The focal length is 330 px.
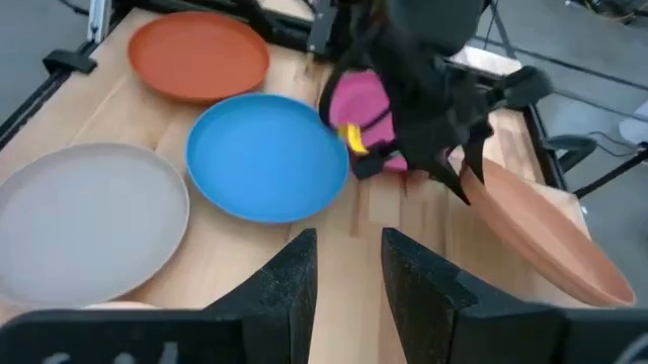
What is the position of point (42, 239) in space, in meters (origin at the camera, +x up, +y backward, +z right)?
(-0.054, -0.316, -0.272)

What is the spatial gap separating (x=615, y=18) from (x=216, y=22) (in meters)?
4.22

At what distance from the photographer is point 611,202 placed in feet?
5.69

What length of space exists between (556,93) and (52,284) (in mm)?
2761

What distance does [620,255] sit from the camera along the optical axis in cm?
153.9

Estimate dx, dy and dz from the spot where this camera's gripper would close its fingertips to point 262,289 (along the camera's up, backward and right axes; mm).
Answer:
(-3, 44, -22)

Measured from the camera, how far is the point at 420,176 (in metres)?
0.47

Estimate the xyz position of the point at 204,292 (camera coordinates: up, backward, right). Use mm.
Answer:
(-108, -323, -117)

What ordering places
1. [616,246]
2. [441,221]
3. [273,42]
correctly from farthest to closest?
[616,246], [273,42], [441,221]

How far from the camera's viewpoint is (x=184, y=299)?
31.6cm

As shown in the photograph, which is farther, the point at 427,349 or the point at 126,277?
the point at 126,277

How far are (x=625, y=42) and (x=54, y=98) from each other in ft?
13.43

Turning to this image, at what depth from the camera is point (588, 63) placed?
2551mm

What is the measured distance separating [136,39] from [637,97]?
3307 millimetres

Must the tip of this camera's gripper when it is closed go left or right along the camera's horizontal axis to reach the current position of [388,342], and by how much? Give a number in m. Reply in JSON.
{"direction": "right", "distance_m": 0.058}

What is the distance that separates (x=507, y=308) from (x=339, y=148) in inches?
15.34

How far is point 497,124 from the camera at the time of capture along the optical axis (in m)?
0.58

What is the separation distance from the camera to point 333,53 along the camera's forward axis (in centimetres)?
55.7

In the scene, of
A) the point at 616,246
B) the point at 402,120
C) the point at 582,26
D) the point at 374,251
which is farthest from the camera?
the point at 582,26

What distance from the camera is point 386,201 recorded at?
1.428 feet

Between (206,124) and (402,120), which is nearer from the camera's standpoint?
(402,120)

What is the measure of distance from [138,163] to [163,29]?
240mm

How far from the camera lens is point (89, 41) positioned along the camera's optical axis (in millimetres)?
474

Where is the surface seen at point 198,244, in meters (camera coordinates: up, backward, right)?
(-0.065, -0.349, -0.131)

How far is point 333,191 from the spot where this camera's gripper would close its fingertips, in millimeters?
291

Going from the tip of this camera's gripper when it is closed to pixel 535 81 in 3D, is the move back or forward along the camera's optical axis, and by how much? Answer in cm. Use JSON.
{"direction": "forward", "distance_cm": 15.6}

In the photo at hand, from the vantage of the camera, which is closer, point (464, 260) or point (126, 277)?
point (126, 277)
